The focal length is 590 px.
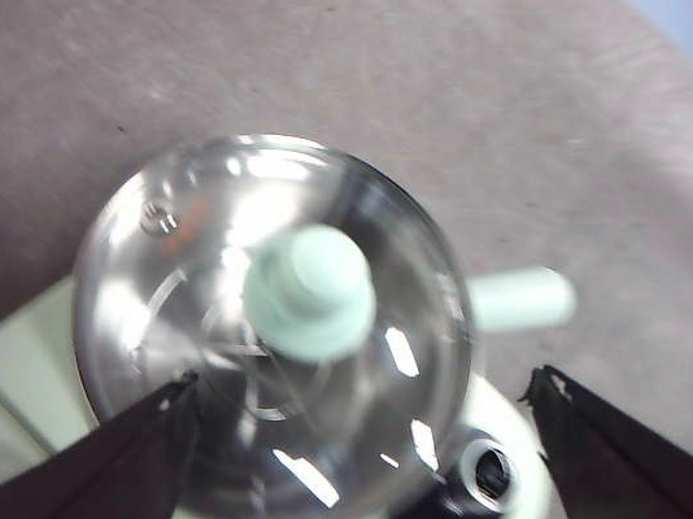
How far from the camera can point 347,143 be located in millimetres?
459

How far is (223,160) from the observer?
246mm

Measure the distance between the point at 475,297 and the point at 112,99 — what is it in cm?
28.2

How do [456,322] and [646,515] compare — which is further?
[456,322]

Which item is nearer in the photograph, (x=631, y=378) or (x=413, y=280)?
(x=413, y=280)

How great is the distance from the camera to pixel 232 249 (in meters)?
0.260

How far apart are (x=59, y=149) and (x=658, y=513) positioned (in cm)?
39.0

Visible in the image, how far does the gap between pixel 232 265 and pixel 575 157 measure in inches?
15.64

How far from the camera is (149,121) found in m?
0.410

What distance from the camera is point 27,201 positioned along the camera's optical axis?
1.185 feet

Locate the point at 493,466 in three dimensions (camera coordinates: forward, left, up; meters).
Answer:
(0.307, -0.076, -0.107)

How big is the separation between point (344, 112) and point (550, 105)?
0.724 feet

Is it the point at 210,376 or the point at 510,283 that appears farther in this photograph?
the point at 510,283

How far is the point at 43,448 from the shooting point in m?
0.243

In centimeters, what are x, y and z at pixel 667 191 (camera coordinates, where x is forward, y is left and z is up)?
(56.5, -31.4, 6.7)

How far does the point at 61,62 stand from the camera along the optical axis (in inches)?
16.01

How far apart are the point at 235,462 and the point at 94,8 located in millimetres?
358

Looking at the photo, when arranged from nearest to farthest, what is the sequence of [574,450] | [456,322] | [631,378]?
[574,450] → [456,322] → [631,378]

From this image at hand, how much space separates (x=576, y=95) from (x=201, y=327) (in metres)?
0.477

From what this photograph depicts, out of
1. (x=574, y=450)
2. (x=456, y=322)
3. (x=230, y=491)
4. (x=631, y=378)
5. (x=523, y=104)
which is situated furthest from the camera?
(x=523, y=104)

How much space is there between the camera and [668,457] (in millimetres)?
83

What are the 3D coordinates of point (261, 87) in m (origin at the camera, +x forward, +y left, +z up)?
(0.453, 0.065, 0.132)

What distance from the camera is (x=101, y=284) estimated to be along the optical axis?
0.704 feet
